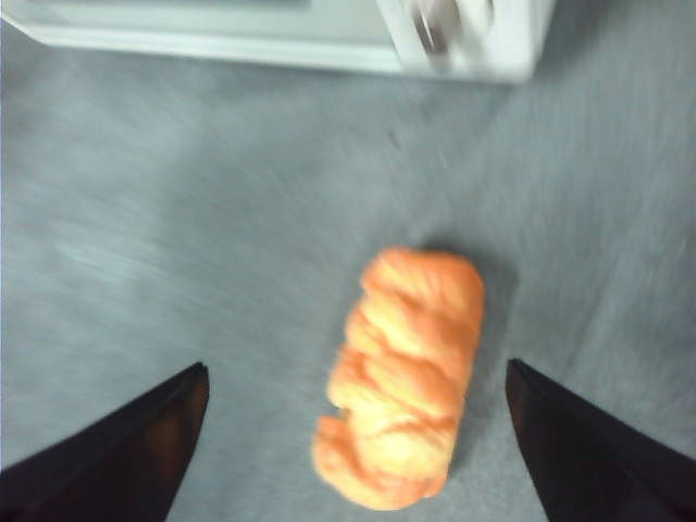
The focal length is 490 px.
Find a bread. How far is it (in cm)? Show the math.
Pixel: (406, 375)
Edges: (335, 362), (466, 395)
Size in pixels = √((466 − 335)² + (395 − 362)²) = 135 px
Real size ≈ 5.8 cm
Distance from the camera = focal length × real size ÷ size in pixels = 490 × 5.8 ÷ 135 = 21.1 cm
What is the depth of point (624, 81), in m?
0.244
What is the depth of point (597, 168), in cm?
23.7
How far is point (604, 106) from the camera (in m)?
0.244
